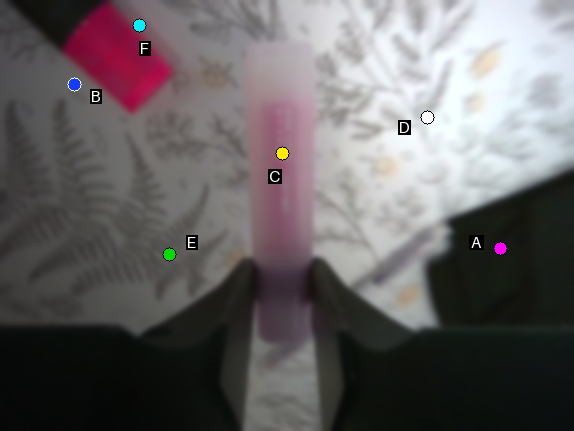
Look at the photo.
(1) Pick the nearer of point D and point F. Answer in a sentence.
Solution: The closer one is point F.
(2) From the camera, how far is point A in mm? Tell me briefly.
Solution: About 208 millimeters from the camera.
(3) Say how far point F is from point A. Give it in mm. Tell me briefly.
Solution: About 220 millimeters apart.
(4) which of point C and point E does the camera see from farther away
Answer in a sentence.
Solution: I'd go with point E.
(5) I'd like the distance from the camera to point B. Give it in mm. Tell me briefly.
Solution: 148 millimeters, roughly.
